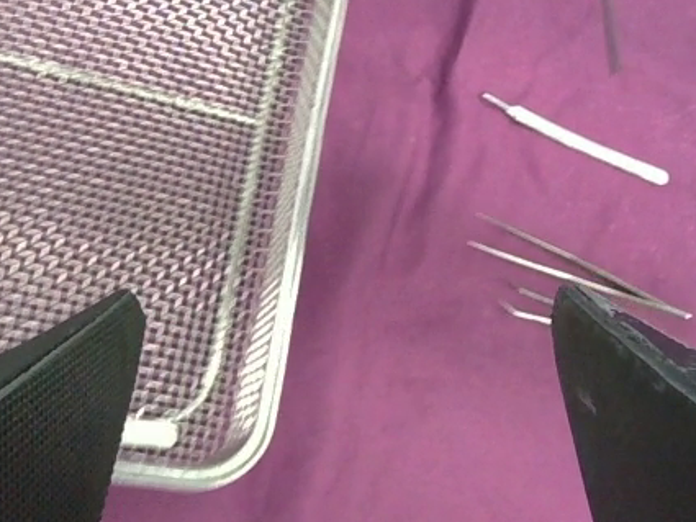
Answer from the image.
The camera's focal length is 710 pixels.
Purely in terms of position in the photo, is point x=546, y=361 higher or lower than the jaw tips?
lower
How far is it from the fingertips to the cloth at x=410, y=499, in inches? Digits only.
8.1
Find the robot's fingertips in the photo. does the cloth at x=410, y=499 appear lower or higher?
lower
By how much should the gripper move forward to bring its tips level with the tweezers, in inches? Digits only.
5.3
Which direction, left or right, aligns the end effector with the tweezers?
right
